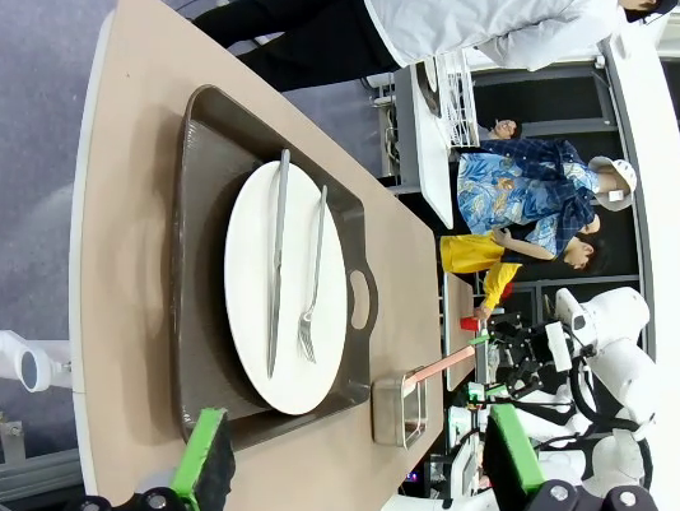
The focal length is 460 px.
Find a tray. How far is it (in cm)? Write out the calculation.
Pixel: (224, 143)
Opposite edges: (272, 131), (276, 436)
Span in pixels = sqrt((276 - 272)^2 + (436 - 131)^2) = 305 px
True span: about 28.6 cm
Depth = focal length * true span / span in pixels = 460 * 28.6 / 305 = 43.1 cm
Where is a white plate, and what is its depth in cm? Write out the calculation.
Pixel: (298, 385)
Opposite edges: (285, 212), (285, 412)
Span in pixels = 412 - 212 = 200 px
True span: about 19.8 cm
Depth = focal length * true span / span in pixels = 460 * 19.8 / 200 = 45.5 cm
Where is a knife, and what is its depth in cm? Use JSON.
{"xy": [284, 156], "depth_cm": 44.0}
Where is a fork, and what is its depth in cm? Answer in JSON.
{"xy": [304, 326], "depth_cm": 49.4}
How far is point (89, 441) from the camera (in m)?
0.243
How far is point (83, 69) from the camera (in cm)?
109.4
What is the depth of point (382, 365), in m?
0.795
